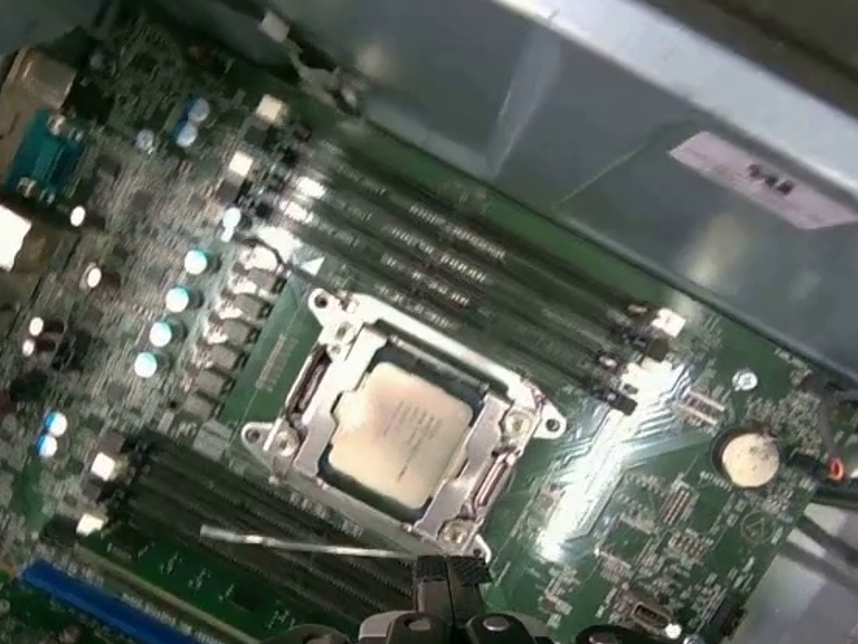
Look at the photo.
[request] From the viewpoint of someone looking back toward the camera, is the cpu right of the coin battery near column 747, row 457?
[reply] yes
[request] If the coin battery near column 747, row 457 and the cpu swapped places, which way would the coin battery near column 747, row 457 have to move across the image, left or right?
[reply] left
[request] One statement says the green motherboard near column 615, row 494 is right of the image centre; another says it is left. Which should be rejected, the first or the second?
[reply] the second
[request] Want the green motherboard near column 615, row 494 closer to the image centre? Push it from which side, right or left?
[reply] right
